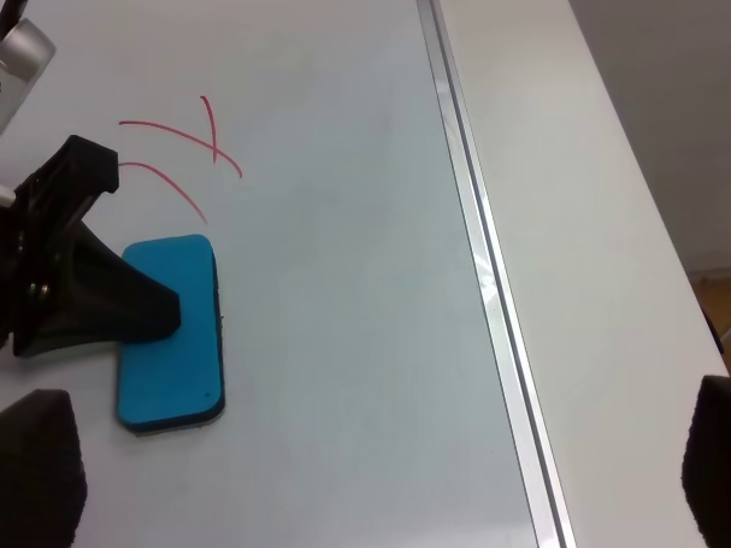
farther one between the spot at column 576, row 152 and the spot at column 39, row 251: the spot at column 576, row 152
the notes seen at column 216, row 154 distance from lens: 51 cm
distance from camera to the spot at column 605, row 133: 54 cm
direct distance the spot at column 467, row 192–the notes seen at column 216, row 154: 18 cm
